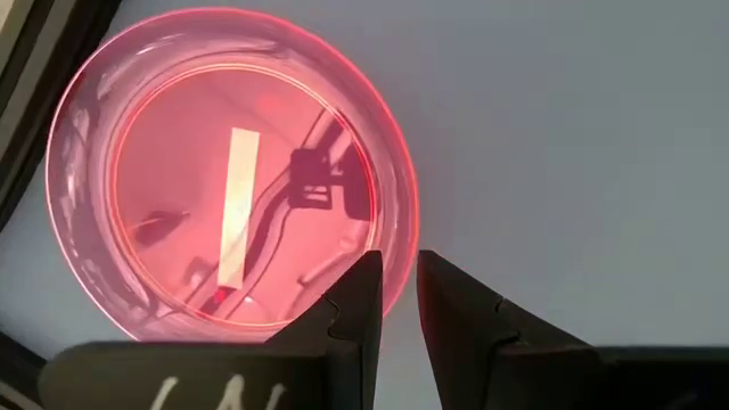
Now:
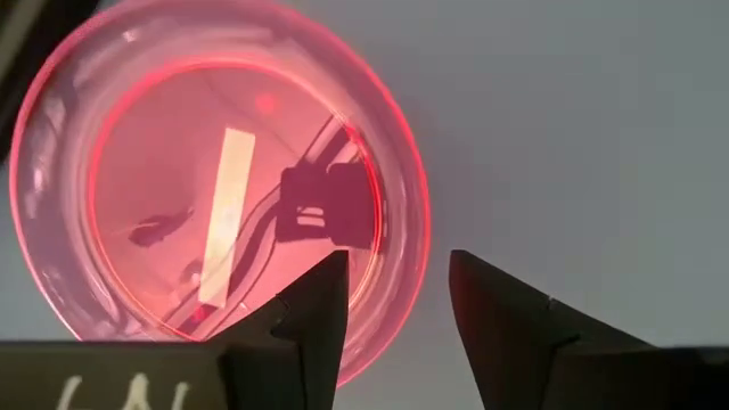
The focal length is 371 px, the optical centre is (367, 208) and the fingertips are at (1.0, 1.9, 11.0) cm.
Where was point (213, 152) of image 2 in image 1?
[222, 149]
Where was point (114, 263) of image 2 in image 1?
[139, 254]
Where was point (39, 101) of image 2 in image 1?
[68, 115]
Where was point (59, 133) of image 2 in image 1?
[86, 142]
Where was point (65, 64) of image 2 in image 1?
[89, 79]
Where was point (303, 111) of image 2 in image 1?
[299, 106]
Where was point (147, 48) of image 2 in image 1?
[159, 60]
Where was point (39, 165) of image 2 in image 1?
[71, 172]
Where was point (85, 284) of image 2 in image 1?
[119, 275]
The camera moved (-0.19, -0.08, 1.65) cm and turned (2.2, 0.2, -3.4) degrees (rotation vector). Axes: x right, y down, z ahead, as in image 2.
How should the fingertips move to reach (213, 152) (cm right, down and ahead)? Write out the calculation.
In image 1: (222, 149)
Lens distortion: small
Without the rotation = (222, 149) rotated by (-2.2, -0.2, 3.4) degrees = (225, 155)
Shift in x = 225 - 213 = 12 px
Pixels from centre = 225 - 367 = -142 px
Depth = (focal length * move right - pixels from centre * move ahead) / shift = (371 * (-0.19) - (-142) * 1.65) / 12 = (-70.49 - (-234.3)) / 12 = 163.81 / 12 = 13.7 cm
Right of the camera = (x - centre x) * depth / focal length = (213 - 367) * 13.7 / 371 = -5.7 cm
Down from the camera = (y - centre y) * depth / focal length = (152 - 208) * 13.7 / 371 = -2.1 cm
Offset = (right, down, depth) - fingertips = (-5.7, -2.1, 13.7) - (1.0, 1.9, 11.0) = (-6.7, -4.0, 2.7) cm
Between the fingers? no
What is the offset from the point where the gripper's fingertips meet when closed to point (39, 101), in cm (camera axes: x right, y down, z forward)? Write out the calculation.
In image 1: (68, 115)
Lens distortion: small
Without the rotation = (68, 115) rotated by (-2.2, -0.2, 3.4) degrees = (74, 112)
Shift in x = 74 - 39 = 35 px
Pixels from centre = 74 - 367 = -293 px
Depth = (focal length * move right - pixels from centre * move ahead) / shift = (371 * (-0.19) - (-293) * 1.65) / 35 = (-70.49 - (-483.45)) / 35 = 412.96 / 35 = 11.8 cm
Right of the camera: about -10.6 cm
Down from the camera: about -3.5 cm
Offset = (right, down, depth) - fingertips = (-10.6, -3.5, 11.8) - (1.0, 1.9, 11.0) = (-11.6, -5.4, 0.8) cm
Between the fingers? no
